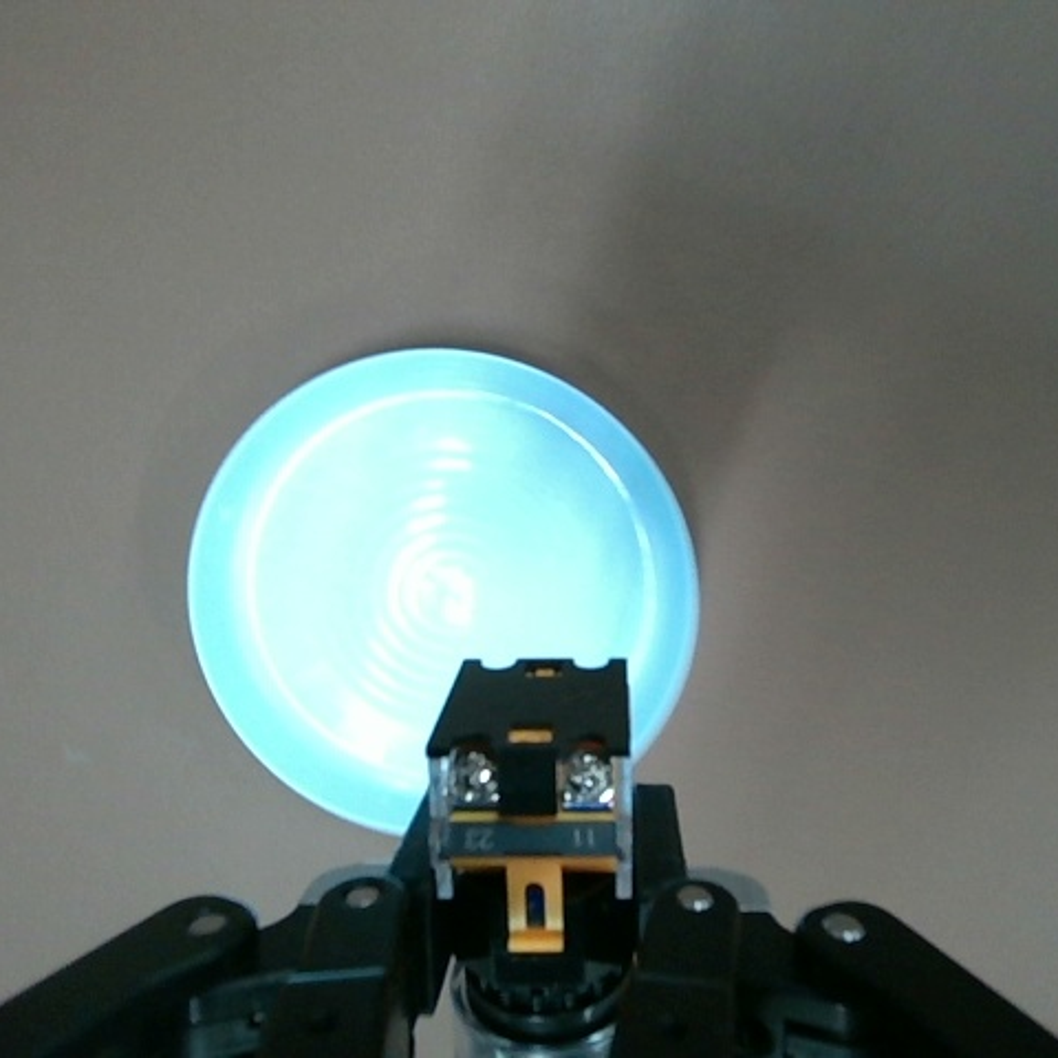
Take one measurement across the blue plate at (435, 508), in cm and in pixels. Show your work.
Physical span ≈ 18.4 cm
Opposite edges: (198, 655), (676, 498)
Span in the image = √((676 − 198)² + (655 − 498)²) = 503 px
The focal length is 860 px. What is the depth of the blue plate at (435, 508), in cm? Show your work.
Distance = focal length × physical span ÷ span in the image = 860 × 18.4 ÷ 503 = 31.5 cm
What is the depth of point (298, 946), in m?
0.112
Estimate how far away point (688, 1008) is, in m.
0.088
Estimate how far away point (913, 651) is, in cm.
34.2
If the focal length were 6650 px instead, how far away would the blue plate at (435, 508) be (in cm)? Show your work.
Distance = focal length × physical span ÷ span in the image = 6650 × 18.4 ÷ 503 = 243.3 cm
